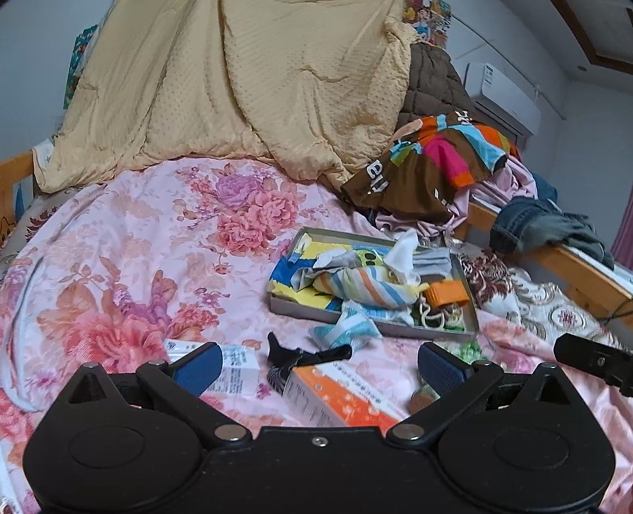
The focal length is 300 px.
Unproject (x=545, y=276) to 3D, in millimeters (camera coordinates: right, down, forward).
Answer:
(507, 36, 534)

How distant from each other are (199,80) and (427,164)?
0.75 metres

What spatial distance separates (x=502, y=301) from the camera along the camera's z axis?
0.49 meters

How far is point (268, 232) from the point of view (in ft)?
2.29

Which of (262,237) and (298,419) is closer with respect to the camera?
(298,419)

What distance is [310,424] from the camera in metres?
0.27

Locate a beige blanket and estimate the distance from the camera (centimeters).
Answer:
(255, 81), 90.4 centimeters

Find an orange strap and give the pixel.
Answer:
[446, 294]

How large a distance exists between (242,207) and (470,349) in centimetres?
59.1

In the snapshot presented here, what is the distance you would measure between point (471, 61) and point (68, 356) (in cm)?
216.6

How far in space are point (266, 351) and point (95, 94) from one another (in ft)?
3.37

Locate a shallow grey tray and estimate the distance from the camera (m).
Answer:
(300, 306), 0.456 m

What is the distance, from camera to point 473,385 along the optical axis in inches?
3.03

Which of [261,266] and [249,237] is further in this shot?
[249,237]

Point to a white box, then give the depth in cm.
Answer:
[235, 367], 29.2 cm

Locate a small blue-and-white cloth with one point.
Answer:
(349, 329)

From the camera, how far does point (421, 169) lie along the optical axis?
74.7cm

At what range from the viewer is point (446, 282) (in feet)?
1.56

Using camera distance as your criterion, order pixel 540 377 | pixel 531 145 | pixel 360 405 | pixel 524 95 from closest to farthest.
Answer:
pixel 540 377 → pixel 360 405 → pixel 524 95 → pixel 531 145

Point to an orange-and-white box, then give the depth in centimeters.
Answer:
(336, 398), 27.4 centimeters

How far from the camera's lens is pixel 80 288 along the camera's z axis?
0.26m

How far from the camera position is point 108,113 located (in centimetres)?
72.7

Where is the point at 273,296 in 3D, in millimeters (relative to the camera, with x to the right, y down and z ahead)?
(-66, 61, 464)
